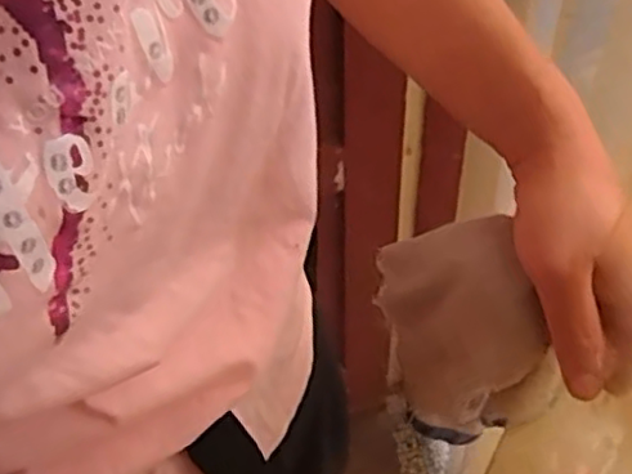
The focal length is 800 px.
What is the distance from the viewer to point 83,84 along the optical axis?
8.90 inches

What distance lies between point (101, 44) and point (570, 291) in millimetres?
221

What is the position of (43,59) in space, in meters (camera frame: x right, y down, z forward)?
(-0.075, -0.049, 0.219)

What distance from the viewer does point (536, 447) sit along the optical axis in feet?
1.439

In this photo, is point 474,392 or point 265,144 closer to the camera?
point 265,144

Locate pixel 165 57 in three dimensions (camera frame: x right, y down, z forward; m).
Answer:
(-0.048, -0.057, 0.253)

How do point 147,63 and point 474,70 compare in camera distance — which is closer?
point 147,63

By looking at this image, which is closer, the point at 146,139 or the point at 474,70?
the point at 146,139

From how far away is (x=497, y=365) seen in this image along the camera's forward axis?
1.188 feet

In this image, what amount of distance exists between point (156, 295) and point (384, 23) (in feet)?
0.626

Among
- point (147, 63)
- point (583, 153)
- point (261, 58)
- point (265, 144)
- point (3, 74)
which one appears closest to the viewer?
point (3, 74)

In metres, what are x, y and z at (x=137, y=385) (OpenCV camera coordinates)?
(-0.079, 0.066, 0.351)

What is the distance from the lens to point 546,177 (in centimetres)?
36.3

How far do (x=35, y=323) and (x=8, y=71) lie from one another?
0.081 meters

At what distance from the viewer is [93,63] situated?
22.6 cm

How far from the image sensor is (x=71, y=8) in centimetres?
21.8

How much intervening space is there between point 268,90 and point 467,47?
12.9 cm

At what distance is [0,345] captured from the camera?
245 millimetres

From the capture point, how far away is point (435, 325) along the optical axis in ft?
1.295

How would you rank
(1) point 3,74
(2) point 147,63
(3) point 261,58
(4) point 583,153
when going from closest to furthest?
(1) point 3,74
(2) point 147,63
(3) point 261,58
(4) point 583,153

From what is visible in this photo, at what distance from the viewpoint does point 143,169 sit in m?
0.261

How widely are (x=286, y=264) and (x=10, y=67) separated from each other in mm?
193

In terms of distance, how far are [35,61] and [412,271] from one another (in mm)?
236
